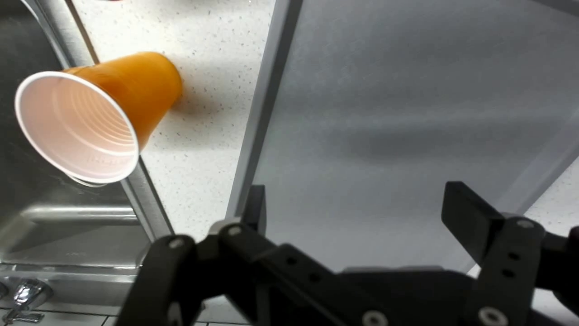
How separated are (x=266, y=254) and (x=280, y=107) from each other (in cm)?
25.5

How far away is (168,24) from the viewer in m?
0.310

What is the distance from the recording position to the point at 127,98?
0.804 feet

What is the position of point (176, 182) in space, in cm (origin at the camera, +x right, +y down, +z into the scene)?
(-14.7, 3.0, 41.6)

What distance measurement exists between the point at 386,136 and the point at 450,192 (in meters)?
0.191

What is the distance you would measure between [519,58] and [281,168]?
9.78 inches

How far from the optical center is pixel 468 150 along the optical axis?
0.334 meters

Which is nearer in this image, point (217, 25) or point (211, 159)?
point (217, 25)

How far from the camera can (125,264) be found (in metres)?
0.536

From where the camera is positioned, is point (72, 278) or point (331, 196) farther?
point (72, 278)

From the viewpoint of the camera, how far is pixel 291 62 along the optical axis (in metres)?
0.311

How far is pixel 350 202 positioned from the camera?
1.285 ft

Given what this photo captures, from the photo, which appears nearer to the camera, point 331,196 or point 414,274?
point 414,274

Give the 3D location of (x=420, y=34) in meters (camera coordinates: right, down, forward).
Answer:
(0.110, -0.107, 0.283)

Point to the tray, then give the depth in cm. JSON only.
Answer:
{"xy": [354, 203], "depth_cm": 39.1}

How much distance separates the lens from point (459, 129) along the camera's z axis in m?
0.324

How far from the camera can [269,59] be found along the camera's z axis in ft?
0.975

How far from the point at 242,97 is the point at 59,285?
1.720 feet
